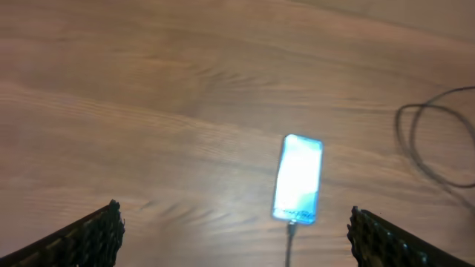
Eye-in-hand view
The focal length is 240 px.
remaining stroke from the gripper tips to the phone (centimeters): 29.5
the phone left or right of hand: right
